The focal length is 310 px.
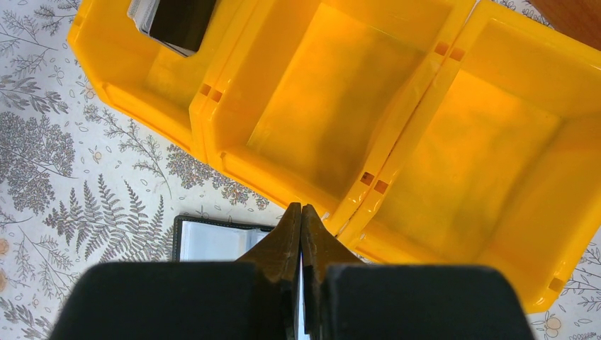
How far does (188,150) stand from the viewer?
0.259m

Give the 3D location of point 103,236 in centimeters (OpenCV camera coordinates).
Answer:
(-20.8, 6.6, 31.6)

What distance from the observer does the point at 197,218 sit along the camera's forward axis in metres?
0.295

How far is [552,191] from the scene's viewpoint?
20.4cm

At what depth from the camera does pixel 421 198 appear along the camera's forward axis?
10.13 inches

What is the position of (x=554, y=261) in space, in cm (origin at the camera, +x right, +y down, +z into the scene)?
(14.6, 5.1, 17.6)

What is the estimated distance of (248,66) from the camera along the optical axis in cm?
21.0

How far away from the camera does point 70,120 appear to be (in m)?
0.317

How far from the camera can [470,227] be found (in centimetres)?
25.1

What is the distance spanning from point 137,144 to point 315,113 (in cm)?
18.1

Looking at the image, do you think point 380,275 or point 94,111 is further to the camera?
point 94,111

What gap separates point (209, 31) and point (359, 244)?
0.768 ft

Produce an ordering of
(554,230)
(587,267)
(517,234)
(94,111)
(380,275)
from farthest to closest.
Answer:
(94,111), (587,267), (517,234), (554,230), (380,275)

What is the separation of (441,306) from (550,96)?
0.260 metres

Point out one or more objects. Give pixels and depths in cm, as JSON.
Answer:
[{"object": "card holder", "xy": [205, 241], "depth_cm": 29.4}]

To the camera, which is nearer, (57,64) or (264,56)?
(264,56)

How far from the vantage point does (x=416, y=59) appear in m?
0.254

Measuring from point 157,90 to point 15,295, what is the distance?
0.932 ft
